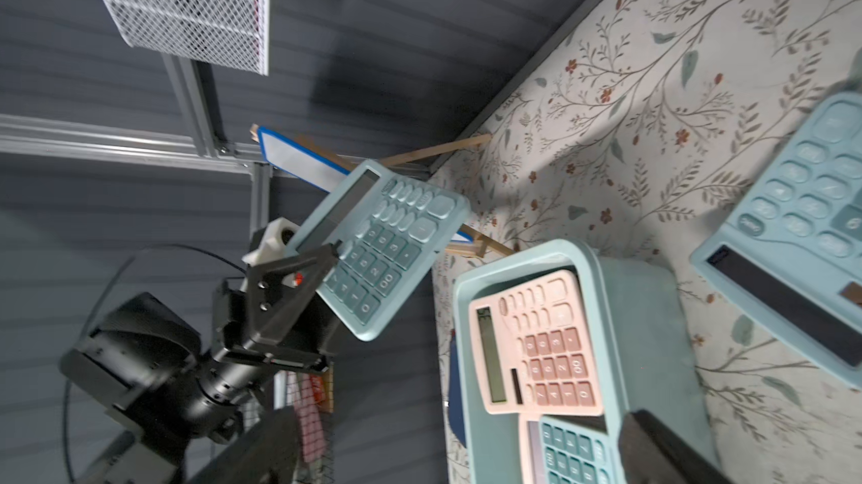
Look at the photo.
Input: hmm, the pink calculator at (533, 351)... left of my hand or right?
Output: right
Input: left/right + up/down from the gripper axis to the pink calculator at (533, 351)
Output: right 71 mm, then down 171 mm
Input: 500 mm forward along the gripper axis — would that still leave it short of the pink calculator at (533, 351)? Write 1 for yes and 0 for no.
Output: 0
